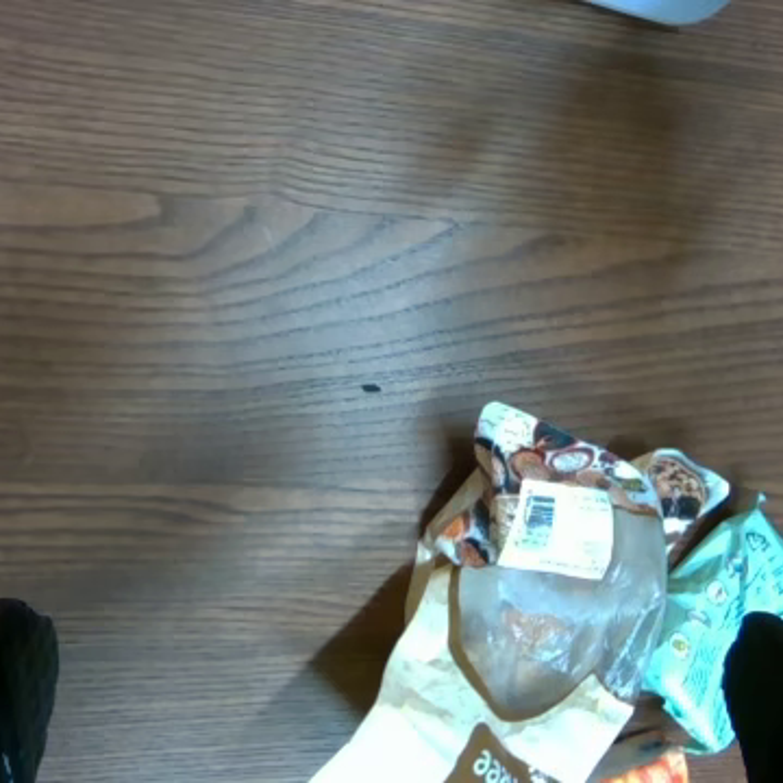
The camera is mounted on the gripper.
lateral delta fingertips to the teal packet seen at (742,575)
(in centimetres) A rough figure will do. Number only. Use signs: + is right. 18
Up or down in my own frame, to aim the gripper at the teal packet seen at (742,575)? down
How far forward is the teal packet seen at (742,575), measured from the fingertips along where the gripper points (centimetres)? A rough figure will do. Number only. 20
